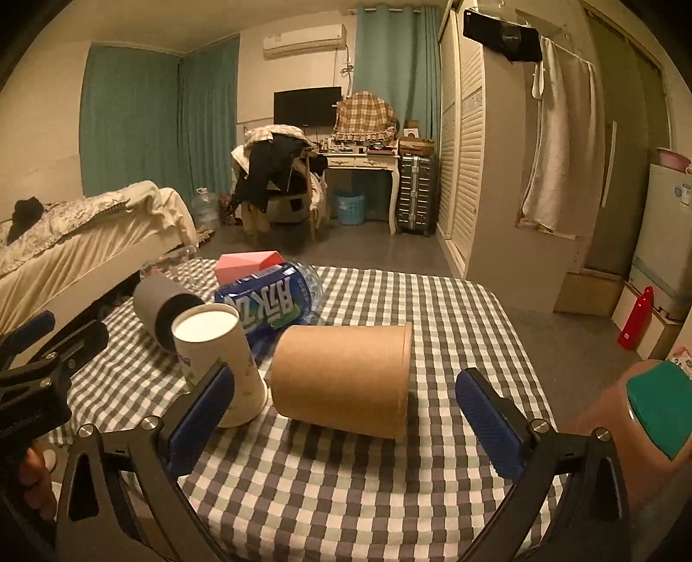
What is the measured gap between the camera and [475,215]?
1.099 m

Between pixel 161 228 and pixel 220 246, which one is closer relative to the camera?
pixel 161 228

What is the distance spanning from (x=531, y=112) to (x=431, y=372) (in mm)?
1276

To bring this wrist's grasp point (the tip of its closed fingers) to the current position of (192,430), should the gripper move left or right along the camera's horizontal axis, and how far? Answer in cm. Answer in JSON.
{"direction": "left", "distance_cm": 4.9}

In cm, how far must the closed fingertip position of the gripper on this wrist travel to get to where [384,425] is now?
5.1

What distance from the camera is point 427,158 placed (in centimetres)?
199.3

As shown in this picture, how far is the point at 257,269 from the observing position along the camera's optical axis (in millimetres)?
319

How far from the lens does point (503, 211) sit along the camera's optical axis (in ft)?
3.382

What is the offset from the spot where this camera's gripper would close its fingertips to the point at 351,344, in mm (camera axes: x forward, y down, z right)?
(35, -3, 2)

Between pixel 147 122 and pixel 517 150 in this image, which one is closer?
pixel 517 150

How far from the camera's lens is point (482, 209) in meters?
1.054

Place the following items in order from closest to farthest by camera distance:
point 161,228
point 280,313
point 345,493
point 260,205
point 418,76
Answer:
point 345,493 → point 280,313 → point 161,228 → point 260,205 → point 418,76

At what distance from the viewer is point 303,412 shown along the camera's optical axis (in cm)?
16.2

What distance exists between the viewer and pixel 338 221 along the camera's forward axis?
2610mm

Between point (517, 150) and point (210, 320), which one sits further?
point (517, 150)

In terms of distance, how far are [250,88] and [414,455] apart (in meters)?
3.437

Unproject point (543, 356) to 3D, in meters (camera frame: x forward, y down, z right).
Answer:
(0.932, 0.298, 0.883)

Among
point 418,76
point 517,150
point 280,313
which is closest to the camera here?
point 280,313

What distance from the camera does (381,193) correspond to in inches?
97.58

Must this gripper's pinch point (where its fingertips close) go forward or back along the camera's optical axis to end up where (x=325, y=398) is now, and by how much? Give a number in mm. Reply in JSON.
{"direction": "forward", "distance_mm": 23}

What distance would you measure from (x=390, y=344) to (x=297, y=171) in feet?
6.038

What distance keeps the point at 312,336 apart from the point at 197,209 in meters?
2.809

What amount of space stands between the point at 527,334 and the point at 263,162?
1755 mm

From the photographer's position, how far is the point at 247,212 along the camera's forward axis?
195.2cm

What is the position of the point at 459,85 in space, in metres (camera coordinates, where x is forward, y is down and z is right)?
(1.329, -1.431, 0.796)

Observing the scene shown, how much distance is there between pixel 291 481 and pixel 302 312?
0.591ft

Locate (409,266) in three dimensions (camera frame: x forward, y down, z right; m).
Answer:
(1.733, -0.162, 0.419)
